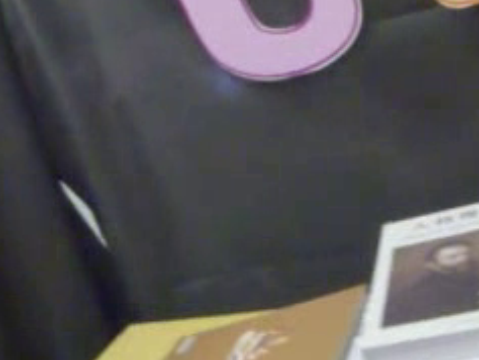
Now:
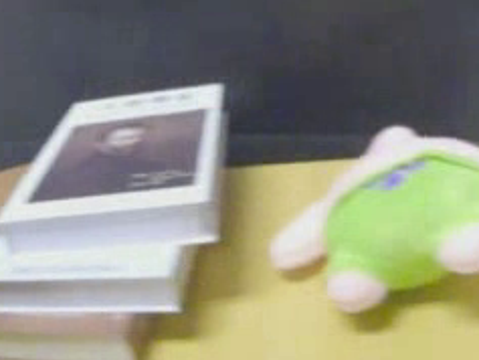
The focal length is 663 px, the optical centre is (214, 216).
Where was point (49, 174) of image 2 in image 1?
[390, 297]
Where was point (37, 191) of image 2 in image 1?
[385, 314]
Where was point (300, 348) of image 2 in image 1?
out of view
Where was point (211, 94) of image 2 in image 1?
out of view
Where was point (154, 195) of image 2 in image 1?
out of view
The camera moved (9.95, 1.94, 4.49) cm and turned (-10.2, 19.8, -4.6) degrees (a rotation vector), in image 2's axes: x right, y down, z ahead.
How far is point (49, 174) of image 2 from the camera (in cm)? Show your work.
In image 1: (390, 297)
Lens distortion: too large to triangulate
Depth by eye: about 55.9 cm
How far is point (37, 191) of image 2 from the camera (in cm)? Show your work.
In image 1: (385, 314)
Lens distortion: too large to triangulate
Depth by eye: about 53.0 cm
